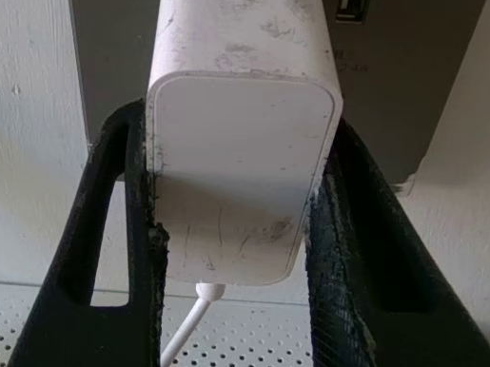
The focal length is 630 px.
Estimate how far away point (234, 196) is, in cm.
11.0
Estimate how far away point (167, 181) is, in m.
0.11
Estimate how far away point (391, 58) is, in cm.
13.4
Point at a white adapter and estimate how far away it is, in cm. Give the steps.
Position in the image: (245, 86)
Opposite edges: (147, 99), (340, 111)
Span in the image = √((340 − 147)² + (111 − 99)²) = 193 px
Physical span ≈ 3.0 cm
Depth = focal length × physical span ÷ span in the image = 630 × 3.0 ÷ 193 = 9.8 cm
